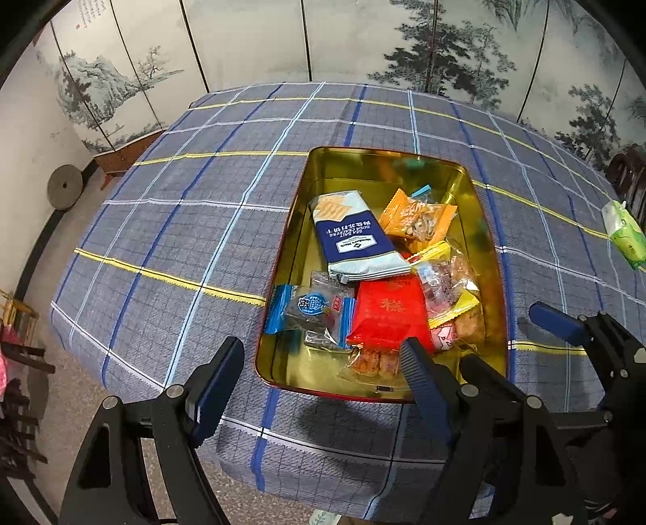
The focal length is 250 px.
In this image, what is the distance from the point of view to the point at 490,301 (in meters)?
0.172

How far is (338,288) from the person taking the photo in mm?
191

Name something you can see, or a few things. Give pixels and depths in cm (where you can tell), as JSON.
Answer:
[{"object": "orange packet", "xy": [420, 218], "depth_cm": 20.1}, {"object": "red packet", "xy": [387, 311], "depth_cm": 16.6}, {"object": "gold tin tray", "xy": [296, 225], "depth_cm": 22.0}, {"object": "round stone disc", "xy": [65, 187]}, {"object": "table", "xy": [181, 225], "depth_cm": 27.5}, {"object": "painted folding screen", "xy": [282, 40]}]

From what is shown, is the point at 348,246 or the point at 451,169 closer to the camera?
the point at 348,246

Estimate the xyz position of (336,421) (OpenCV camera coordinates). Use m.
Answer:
(0.011, 0.113, 0.168)

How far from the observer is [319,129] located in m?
0.356

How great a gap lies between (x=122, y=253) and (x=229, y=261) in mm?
188

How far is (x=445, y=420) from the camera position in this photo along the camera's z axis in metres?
0.063

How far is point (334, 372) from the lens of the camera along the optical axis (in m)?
0.187

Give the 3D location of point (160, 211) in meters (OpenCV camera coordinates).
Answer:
(-0.231, -0.091, 0.294)

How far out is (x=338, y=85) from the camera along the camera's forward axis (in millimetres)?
466

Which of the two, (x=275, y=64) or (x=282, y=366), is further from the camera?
(x=275, y=64)

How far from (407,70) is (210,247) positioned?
1.004m

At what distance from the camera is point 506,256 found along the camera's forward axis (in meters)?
0.226

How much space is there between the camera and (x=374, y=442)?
0.158 m

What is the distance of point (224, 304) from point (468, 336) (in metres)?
0.213

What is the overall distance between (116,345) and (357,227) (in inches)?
11.50

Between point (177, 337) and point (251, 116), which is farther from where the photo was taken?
point (251, 116)
